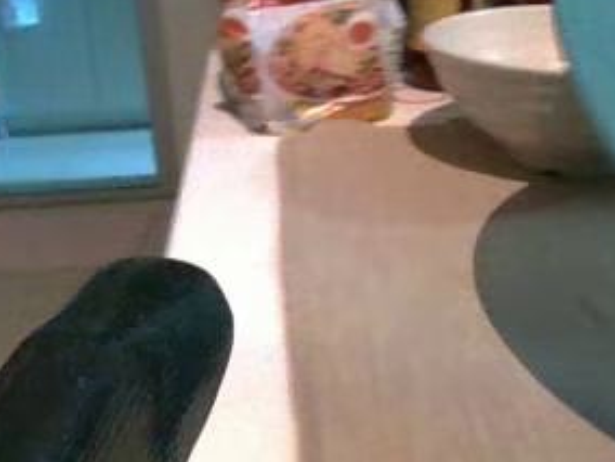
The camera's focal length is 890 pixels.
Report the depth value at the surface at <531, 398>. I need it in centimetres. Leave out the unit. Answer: 25.4
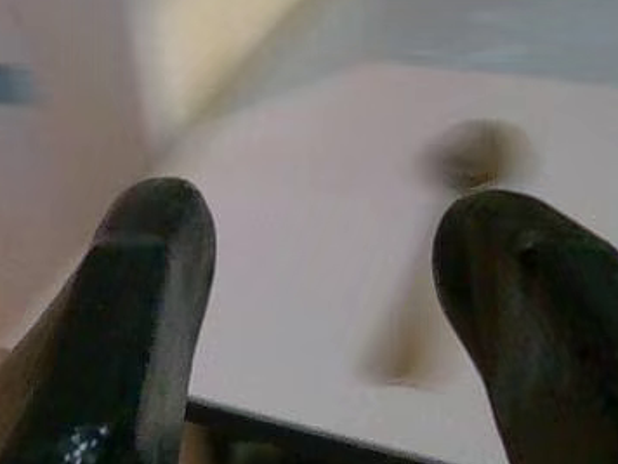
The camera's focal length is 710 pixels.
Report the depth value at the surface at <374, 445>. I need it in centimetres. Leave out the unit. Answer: 20.5
